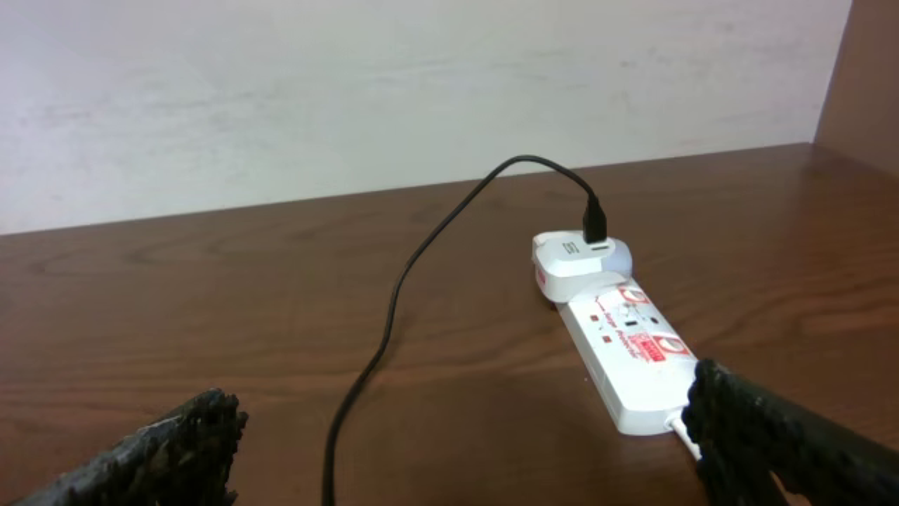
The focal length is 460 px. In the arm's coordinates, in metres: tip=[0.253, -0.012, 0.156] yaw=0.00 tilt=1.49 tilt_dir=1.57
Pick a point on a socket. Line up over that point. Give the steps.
Socket: pixel (632, 345)
Where the gripper would land: below the image
Offset right in the image ≈ 0.112 m
Offset up in the image ≈ 0.162 m
Image right, in the arm's axes = (cos(yaw), sin(yaw)) = (cos(0.00), sin(0.00)) = (1.000, 0.000)
Image up, in the arm's axes = (-sin(yaw), cos(yaw)) = (0.000, 1.000)
Move = offset right · image right + offset up · image up = 0.112 · (1.000, 0.000) + 0.162 · (0.000, 1.000) = (0.112, 0.162) m
Goal = tip + move = (0.253, -0.012) + (0.112, 0.162) = (0.365, 0.150) m
Length of the move = √(0.112² + 0.162²) = 0.197 m
Lined up already (within 0.02 m)? 0.197 ≥ 0.02, so no
